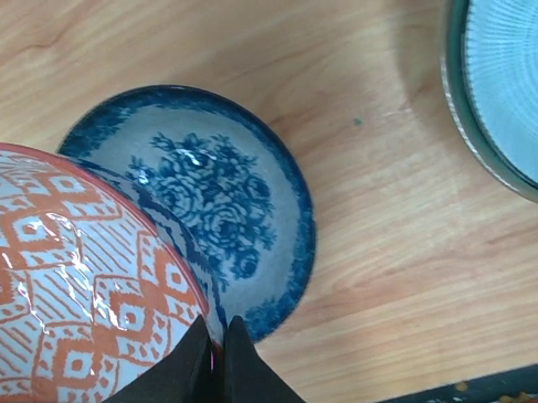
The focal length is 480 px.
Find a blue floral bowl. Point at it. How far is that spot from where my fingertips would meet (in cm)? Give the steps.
Where the fingertips would meet: at (220, 324), depth ≈ 14.9 cm
Blue floral bowl: at (173, 137), depth ≈ 22.2 cm
Ahead = object depth - fingertip depth = 22.2 - 14.9 = 7.3 cm
Right of the fingertips ≈ -2.5 cm
Down from the fingertips ≈ -7.8 cm
Distance = √(ahead² + right² + down²) = √(7.3² + (-2.5)² + (-7.8)²) = 11.0 cm
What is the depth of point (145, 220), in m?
0.12
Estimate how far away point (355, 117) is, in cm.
22.2
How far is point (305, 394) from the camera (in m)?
0.28
